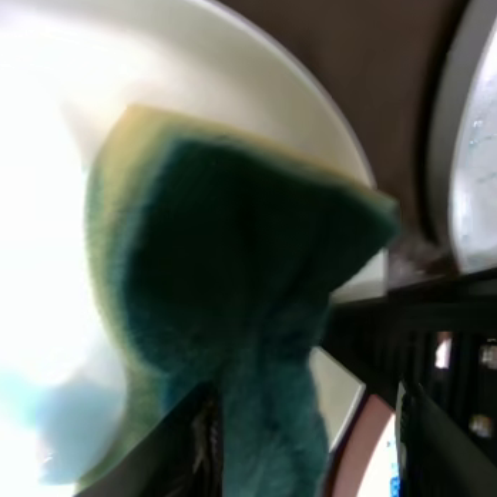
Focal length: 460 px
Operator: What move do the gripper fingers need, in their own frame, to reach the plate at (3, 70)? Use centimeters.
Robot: left by 5.8, then up by 6.3, then forward by 2.3
